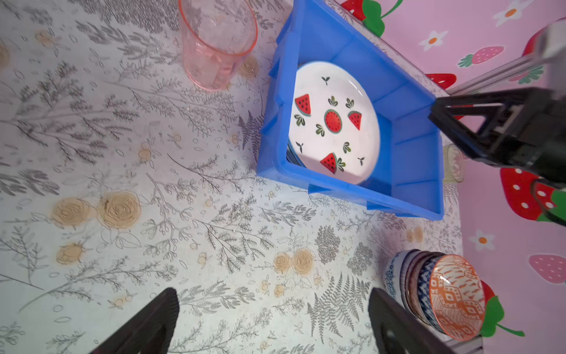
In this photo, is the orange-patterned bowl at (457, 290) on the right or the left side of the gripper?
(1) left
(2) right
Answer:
(2) right
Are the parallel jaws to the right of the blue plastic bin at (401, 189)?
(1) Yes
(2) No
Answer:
(2) No
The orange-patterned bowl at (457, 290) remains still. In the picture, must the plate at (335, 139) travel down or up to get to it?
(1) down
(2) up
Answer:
(1) down
